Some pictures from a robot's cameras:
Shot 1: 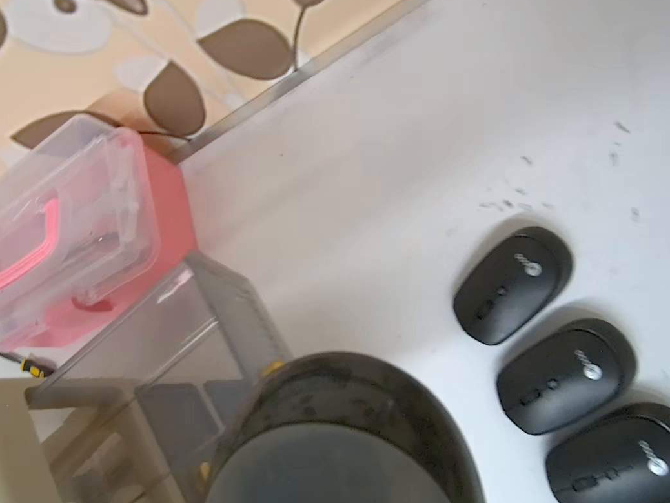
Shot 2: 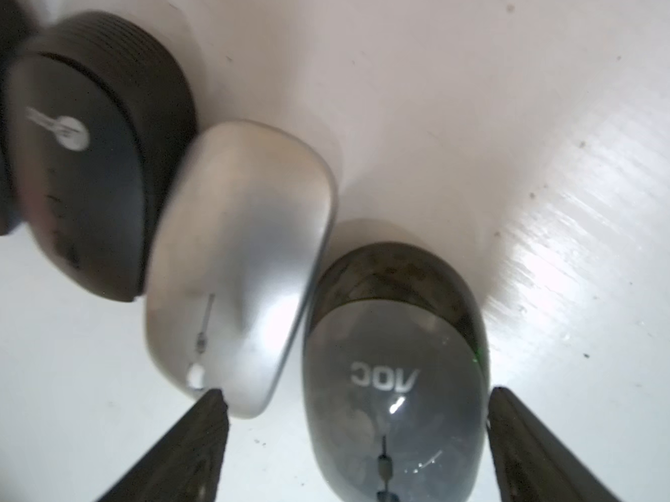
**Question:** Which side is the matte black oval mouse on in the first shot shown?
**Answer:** right

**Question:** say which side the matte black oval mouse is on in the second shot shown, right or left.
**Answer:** left

